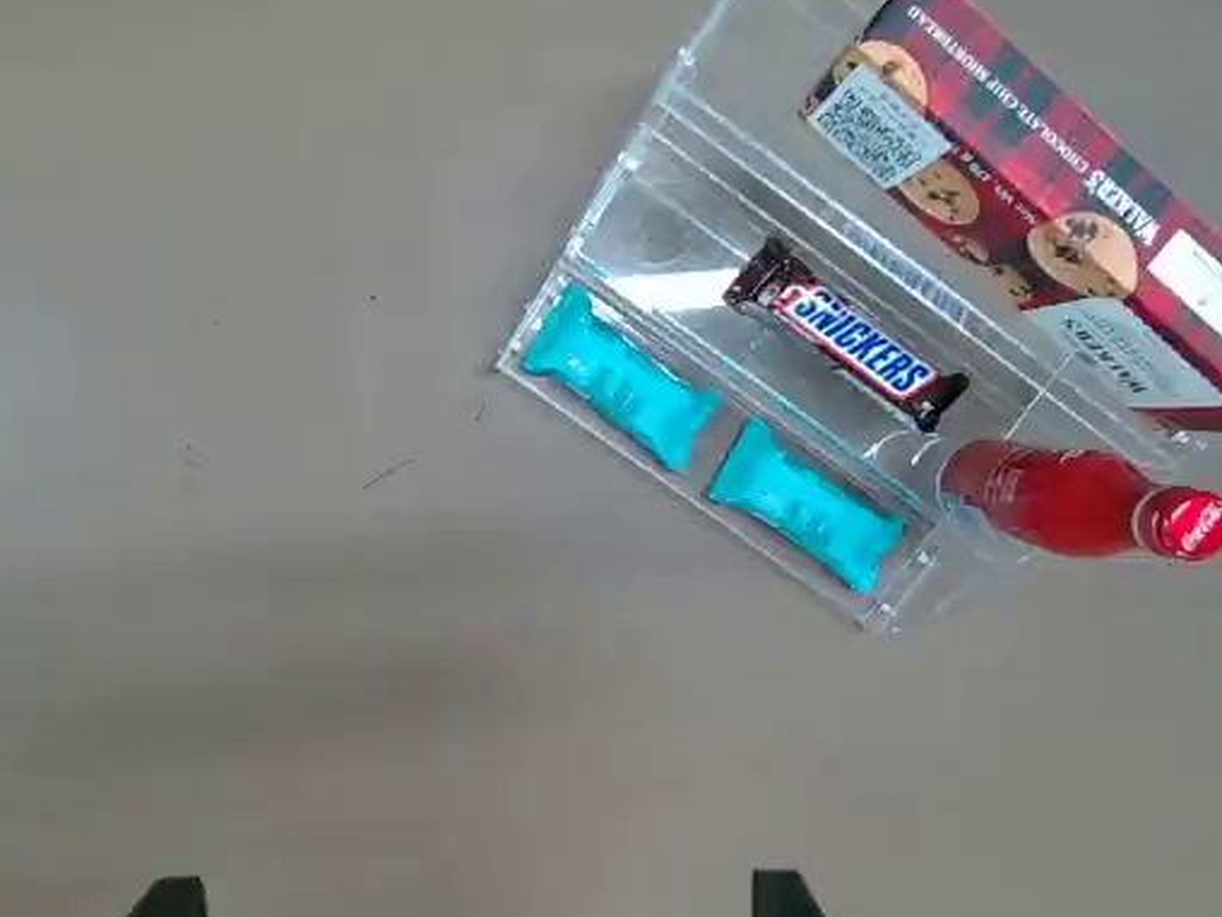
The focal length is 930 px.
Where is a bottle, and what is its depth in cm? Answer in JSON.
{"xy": [1083, 504], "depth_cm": 41.3}
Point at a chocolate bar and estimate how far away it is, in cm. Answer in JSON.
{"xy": [780, 287], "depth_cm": 50.4}
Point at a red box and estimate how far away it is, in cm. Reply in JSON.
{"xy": [946, 114], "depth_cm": 35.8}
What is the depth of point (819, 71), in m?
0.574
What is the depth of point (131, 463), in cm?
61.3
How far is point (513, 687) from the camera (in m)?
0.641
